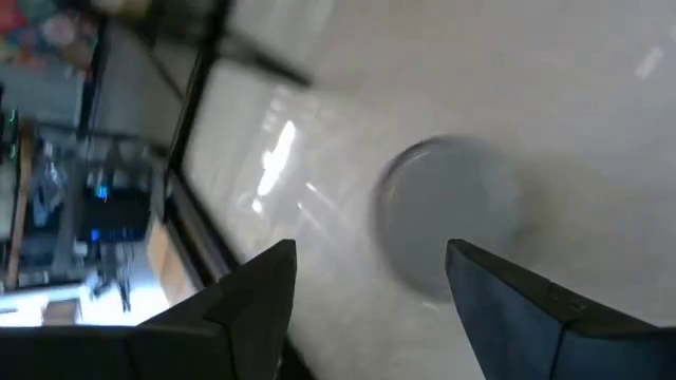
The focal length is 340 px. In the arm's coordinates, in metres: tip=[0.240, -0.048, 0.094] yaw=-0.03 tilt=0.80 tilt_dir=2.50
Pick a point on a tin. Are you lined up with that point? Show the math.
Tin: at (449, 221)
Where the gripper would land if lowered straight down: (490, 238)
Offset right in the picture ≈ -0.024 m
Offset up in the picture ≈ 0.009 m
Picture right, in the arm's axes = (cos(yaw), sin(yaw)) = (cos(-0.03), sin(-0.03)) = (1.000, -0.030)
Picture up, in the arm's axes = (-sin(yaw), cos(yaw)) = (0.030, 1.000)
Move = offset right × picture right + offset up × picture up = -0.024 × (1.000, -0.030) + 0.009 × (0.030, 1.000) = (-0.024, 0.010) m
Target = tip + move = (0.240, -0.048) + (-0.024, 0.010) = (0.216, -0.038) m
Length of the move = √((-0.024)² + 0.010²) = 0.026 m
Lined up (within 0.02 m)? 0.026 ≥ 0.02, so no
